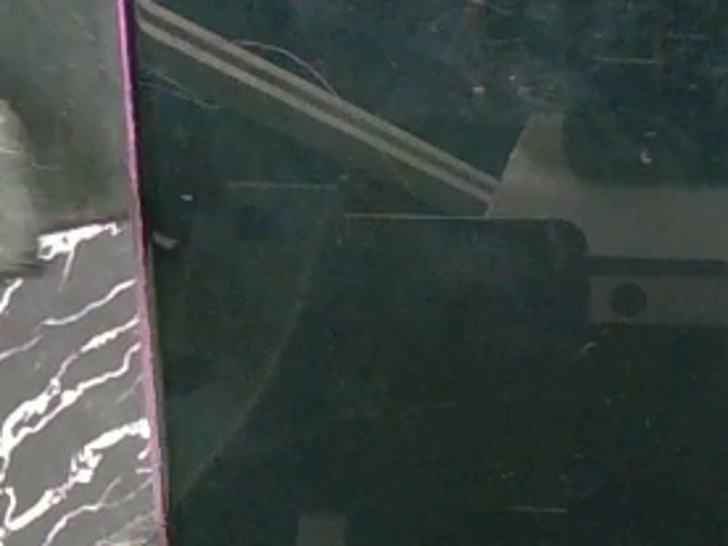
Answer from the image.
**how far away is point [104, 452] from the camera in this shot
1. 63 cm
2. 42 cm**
1

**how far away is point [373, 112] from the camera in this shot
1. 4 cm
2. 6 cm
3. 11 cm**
3

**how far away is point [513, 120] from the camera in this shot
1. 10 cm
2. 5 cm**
1

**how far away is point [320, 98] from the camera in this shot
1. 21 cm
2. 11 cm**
2

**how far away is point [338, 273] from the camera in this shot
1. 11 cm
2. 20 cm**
1

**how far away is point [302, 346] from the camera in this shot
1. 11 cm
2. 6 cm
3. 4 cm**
1

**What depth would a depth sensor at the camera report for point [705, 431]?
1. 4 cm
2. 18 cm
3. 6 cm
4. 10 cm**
4

